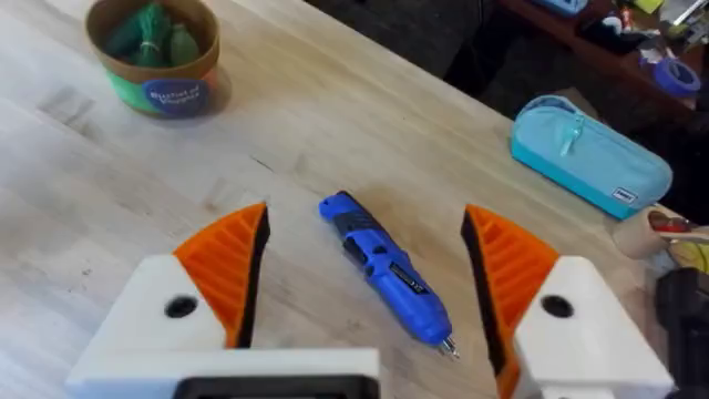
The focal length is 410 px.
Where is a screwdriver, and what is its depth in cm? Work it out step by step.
Pixel: (386, 269)
Edge pixels: (330, 195), (455, 354)
Size in pixels = √((455 - 330)² + (354 - 195)²) = 202 px
Actual size ≈ 22.5 cm
Distance = focal length · actual size / size in pixels = 410 · 22.5 / 202 = 45.7 cm
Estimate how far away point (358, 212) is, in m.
0.459
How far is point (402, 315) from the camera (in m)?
0.422
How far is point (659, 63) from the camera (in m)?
0.960
